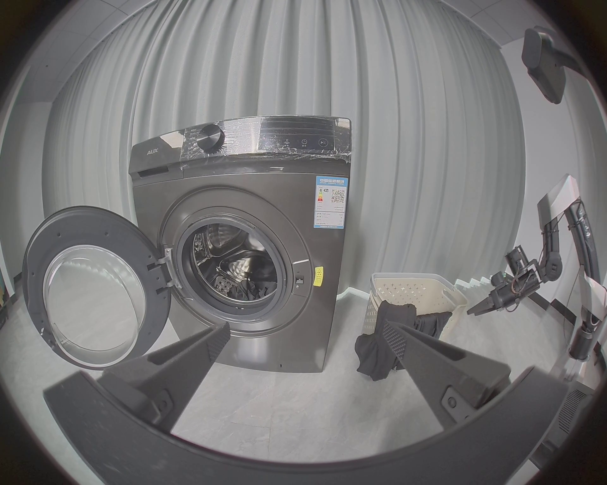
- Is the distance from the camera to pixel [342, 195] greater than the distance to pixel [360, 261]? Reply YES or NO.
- NO
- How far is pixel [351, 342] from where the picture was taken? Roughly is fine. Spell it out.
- Seventy-three centimetres
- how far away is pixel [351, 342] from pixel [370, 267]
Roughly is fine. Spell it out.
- Fifty-one centimetres
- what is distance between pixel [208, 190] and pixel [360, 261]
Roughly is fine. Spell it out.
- Ninety-nine centimetres
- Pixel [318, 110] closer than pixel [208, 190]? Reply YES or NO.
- NO
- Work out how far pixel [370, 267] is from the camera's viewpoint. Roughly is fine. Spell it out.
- One hundred five centimetres
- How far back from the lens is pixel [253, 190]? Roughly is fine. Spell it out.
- Thirty-four centimetres
